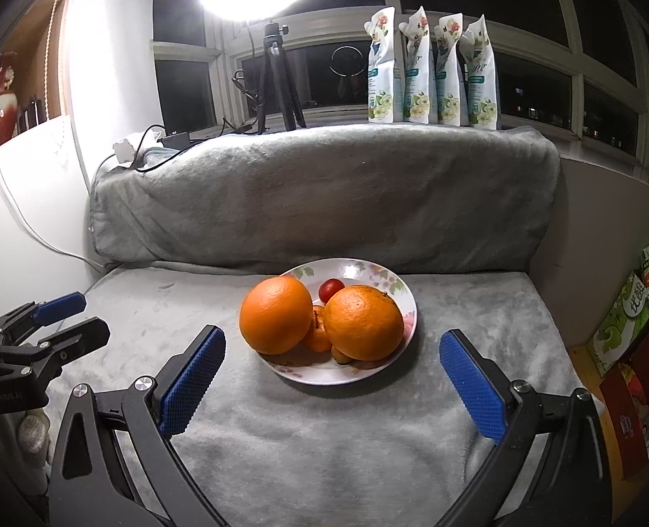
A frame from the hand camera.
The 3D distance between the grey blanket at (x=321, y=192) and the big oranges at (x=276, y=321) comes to 6.4 in.
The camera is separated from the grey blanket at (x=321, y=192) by 11.8 in.
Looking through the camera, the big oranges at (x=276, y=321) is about 8.3 in away.
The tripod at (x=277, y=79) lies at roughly 12.9 in from the camera.
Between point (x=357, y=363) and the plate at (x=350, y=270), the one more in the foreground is point (x=357, y=363).
